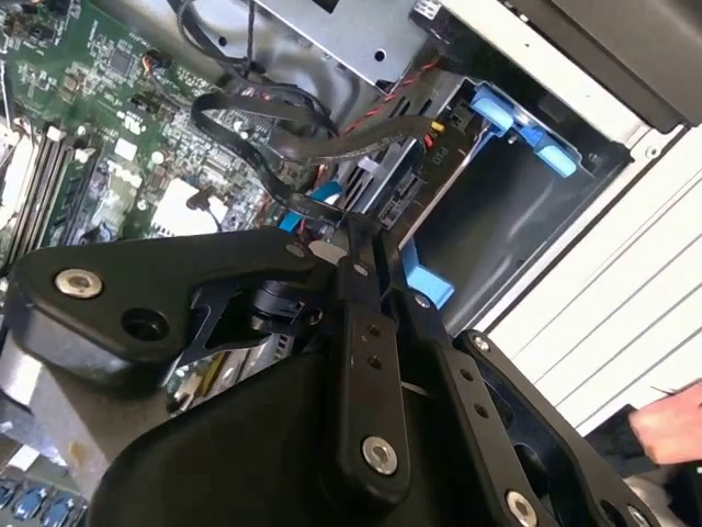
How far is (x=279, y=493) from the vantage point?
6.1 centimetres

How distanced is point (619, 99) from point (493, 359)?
10.5 cm

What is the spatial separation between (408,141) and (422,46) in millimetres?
56

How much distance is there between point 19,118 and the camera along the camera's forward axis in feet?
0.987

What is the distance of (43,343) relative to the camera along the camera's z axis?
65 mm

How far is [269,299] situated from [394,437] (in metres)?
0.049

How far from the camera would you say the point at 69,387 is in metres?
0.065

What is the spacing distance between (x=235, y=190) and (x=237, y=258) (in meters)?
0.236

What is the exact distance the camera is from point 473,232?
0.815ft

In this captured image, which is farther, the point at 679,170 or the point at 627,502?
the point at 679,170

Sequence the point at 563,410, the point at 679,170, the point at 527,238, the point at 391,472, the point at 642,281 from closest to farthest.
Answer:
the point at 391,472, the point at 527,238, the point at 679,170, the point at 642,281, the point at 563,410

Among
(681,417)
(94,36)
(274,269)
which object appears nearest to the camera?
(274,269)

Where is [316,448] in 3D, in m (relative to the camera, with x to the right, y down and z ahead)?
(-0.005, 0.030, 0.070)

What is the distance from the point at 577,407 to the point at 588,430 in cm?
3.9

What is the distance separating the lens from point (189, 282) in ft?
0.274

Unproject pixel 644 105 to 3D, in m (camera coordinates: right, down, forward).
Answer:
(0.101, -0.053, 0.147)

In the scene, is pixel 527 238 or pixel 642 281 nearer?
pixel 527 238

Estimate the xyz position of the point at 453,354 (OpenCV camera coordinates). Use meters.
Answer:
(0.024, 0.021, 0.100)

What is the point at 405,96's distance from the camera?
0.218 metres

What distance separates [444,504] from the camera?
7.1 centimetres

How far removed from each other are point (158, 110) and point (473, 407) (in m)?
0.295

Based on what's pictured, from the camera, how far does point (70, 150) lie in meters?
0.294
